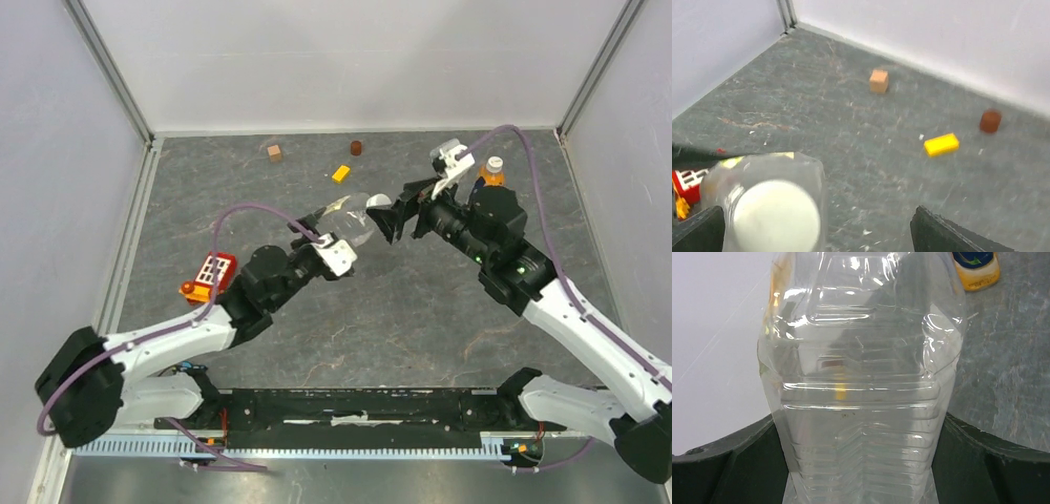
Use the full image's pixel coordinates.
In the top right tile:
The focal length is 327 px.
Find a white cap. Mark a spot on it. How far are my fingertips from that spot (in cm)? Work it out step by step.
Where the fingertips would meet: pixel (817, 211), depth ≈ 15.0 cm
White cap: pixel (775, 222), depth ≈ 14.2 cm
Ahead = object depth - fingertip depth = 14.2 - 15.0 = -0.8 cm
Right of the fingertips ≈ -1.8 cm
Down from the fingertips ≈ 0.4 cm
Distance = sqrt(ahead^2 + right^2 + down^2) = sqrt((-0.8)^2 + (-1.8)^2 + 0.4^2) = 2.0 cm
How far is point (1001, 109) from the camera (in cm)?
56.7
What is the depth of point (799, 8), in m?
0.848
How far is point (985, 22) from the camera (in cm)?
53.9
